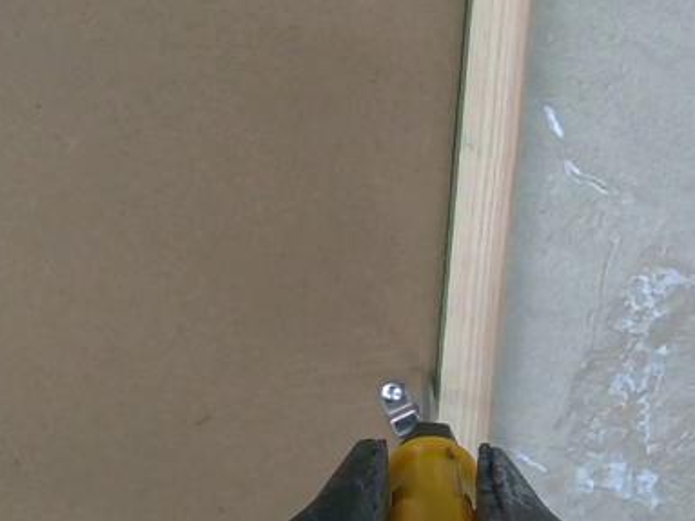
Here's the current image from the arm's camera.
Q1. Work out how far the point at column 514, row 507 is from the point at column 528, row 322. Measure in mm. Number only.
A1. 126

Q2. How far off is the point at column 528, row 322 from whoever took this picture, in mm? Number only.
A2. 223

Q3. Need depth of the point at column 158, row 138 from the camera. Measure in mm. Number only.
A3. 209

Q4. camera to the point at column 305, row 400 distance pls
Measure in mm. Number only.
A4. 216

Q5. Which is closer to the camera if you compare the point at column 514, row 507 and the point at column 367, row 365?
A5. point at column 514, row 507

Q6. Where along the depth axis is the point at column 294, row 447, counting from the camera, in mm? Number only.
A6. 218

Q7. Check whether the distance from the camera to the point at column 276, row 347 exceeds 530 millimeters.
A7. No

